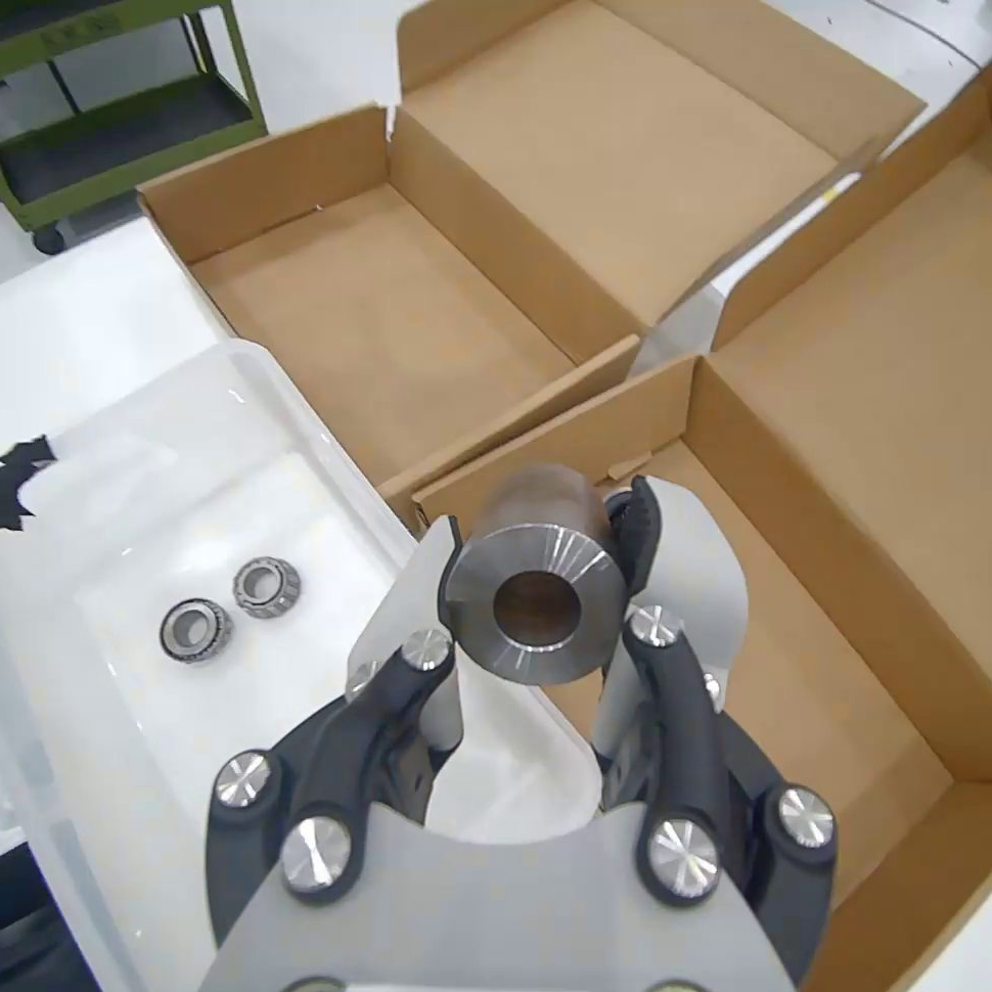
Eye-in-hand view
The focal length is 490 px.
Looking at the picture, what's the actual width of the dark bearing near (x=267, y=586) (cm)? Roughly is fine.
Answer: 4 centimeters.
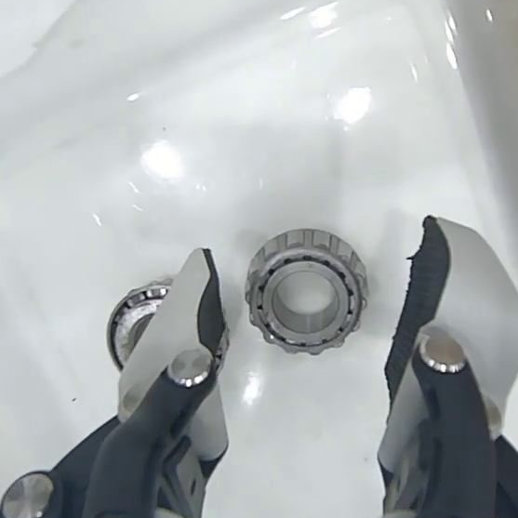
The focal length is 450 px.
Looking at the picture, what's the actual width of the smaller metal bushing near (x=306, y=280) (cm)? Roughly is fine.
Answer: 4 centimeters.
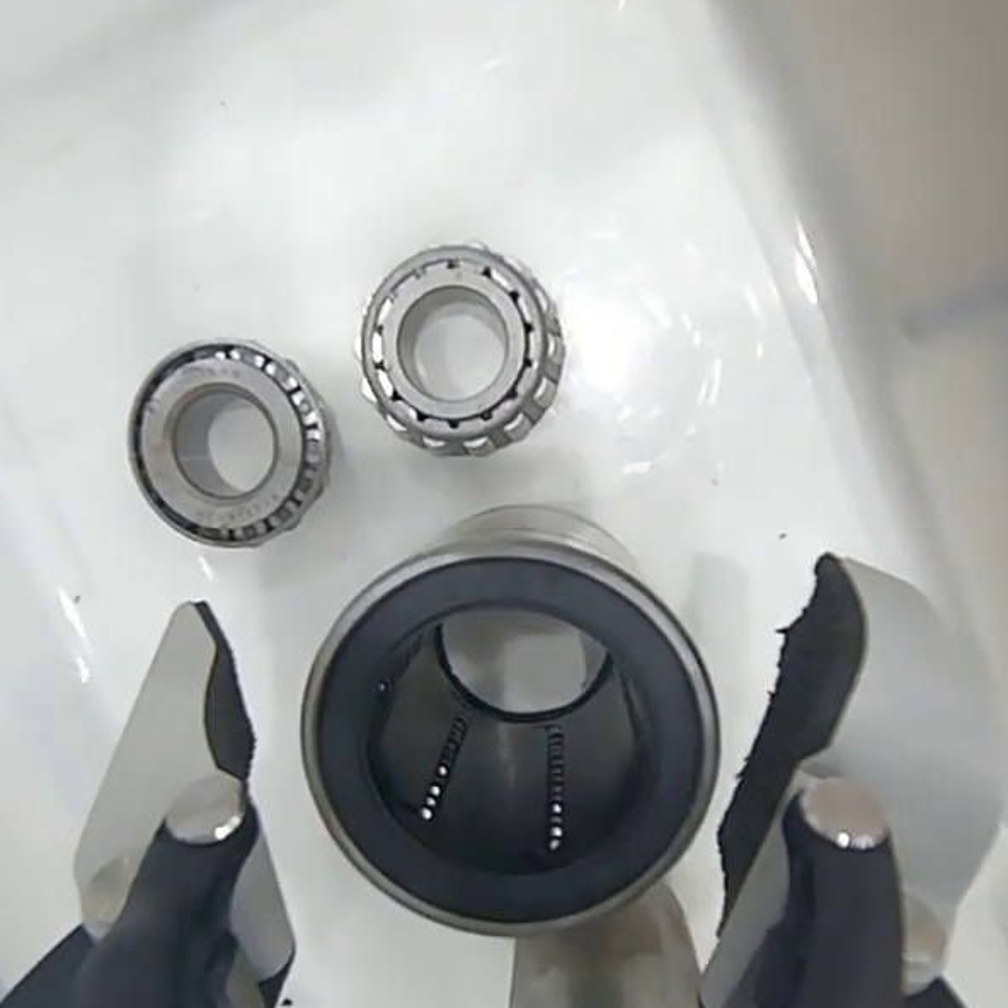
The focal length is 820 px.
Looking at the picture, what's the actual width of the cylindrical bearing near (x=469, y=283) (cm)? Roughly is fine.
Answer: 4 centimeters.
